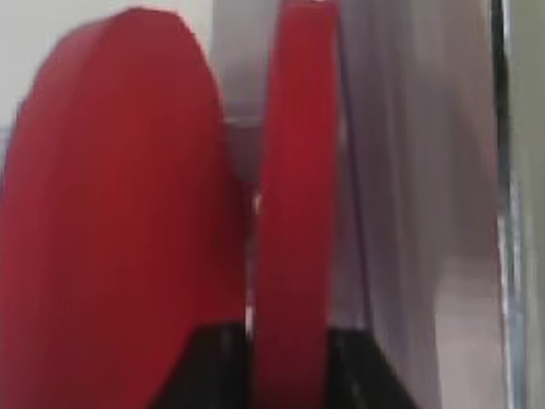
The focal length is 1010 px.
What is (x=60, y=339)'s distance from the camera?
0.109 m

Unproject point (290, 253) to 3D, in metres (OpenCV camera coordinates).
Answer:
(0.002, 0.005, 0.101)

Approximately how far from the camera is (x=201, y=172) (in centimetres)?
15.7

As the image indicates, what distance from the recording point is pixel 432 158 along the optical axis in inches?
6.95

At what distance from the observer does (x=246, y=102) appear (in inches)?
7.05

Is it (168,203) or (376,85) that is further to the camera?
(376,85)

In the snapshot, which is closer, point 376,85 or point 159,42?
point 159,42

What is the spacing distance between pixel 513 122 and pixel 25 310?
0.315 ft

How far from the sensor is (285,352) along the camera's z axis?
98mm

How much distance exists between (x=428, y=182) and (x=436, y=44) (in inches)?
0.98

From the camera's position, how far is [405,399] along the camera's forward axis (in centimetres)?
9.9

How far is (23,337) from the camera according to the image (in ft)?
0.350

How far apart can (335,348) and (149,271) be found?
0.034 m

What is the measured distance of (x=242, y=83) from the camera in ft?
0.586

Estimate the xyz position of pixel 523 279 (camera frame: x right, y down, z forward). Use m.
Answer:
(0.045, 0.013, 0.181)

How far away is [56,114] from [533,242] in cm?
9.7

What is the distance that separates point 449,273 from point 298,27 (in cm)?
8.5

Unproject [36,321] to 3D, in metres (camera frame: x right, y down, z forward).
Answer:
(-0.025, 0.012, 0.107)

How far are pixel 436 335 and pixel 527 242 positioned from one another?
0.082ft

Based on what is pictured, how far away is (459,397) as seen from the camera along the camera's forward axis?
0.192 metres
